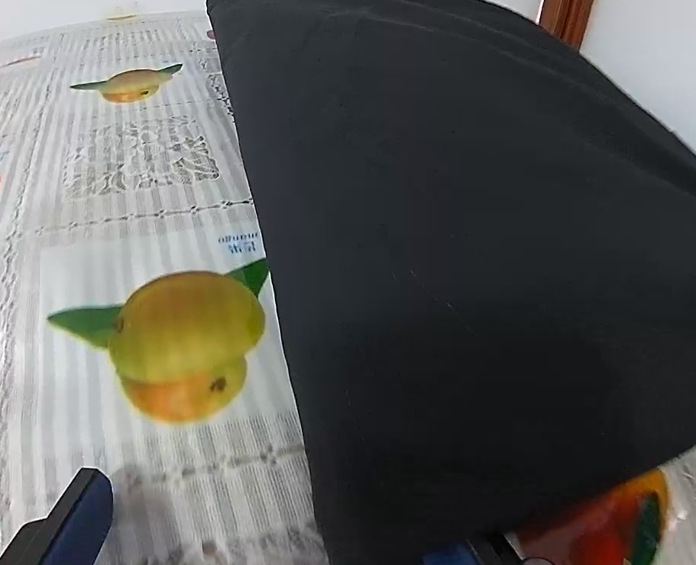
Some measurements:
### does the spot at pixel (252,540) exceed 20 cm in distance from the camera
no

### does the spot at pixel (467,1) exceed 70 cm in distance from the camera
no

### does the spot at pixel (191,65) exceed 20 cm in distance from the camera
yes

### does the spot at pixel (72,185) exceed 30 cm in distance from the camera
no

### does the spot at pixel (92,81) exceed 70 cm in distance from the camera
no

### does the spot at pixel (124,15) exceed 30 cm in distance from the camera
yes

